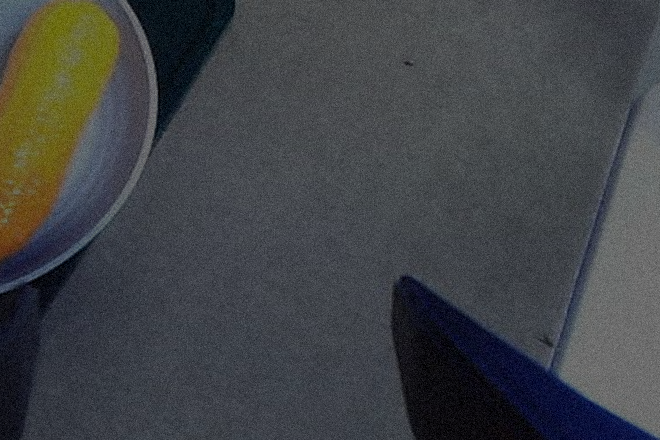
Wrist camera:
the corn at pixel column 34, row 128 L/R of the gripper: Left.
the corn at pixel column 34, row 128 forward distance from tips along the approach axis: 23.0 cm.
